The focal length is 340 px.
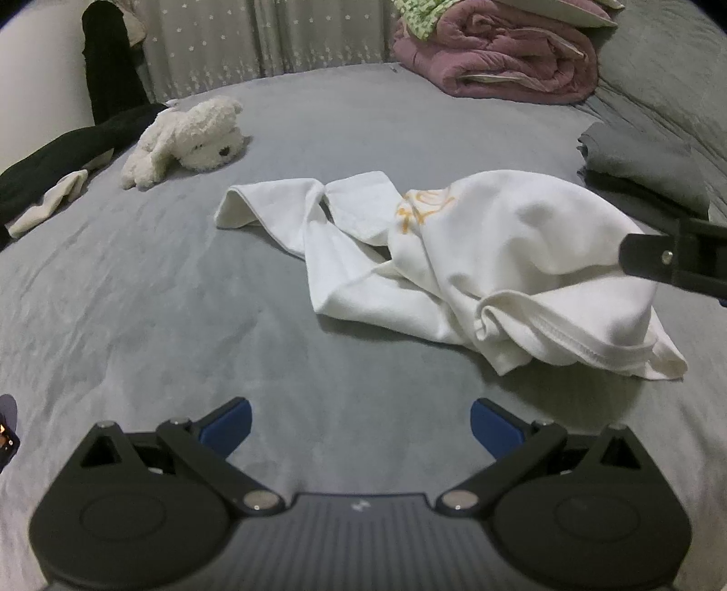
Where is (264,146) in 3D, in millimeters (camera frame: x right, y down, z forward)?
(-171, -306, 527)

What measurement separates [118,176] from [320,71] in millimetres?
918

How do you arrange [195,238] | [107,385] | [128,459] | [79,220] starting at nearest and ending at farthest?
[128,459]
[107,385]
[195,238]
[79,220]

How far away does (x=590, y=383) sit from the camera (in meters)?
0.205

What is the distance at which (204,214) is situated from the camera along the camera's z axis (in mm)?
389

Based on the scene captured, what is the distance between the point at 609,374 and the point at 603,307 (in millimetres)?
93

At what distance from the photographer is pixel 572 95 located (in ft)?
2.223

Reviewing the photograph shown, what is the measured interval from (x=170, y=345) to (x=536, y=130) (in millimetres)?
715

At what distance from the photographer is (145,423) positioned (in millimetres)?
210

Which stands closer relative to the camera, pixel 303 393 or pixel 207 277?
pixel 303 393

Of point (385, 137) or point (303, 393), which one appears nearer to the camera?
point (303, 393)

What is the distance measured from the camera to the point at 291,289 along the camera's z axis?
28.8cm

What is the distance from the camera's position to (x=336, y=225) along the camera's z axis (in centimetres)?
33.1

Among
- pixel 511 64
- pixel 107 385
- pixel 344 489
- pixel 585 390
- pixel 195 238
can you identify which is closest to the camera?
pixel 344 489

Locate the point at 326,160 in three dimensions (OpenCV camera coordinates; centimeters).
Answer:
(-5.1, -23.6, 46.0)

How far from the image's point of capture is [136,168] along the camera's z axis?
1.525 ft

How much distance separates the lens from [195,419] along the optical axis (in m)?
0.212

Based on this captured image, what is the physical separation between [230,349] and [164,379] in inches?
2.41

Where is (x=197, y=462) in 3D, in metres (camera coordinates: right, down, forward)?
(-0.039, 0.034, 0.070)

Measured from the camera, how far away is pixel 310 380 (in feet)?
0.755

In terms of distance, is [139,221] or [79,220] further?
[79,220]

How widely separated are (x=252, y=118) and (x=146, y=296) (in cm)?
58.6

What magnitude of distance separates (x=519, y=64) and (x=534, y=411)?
35.88 inches
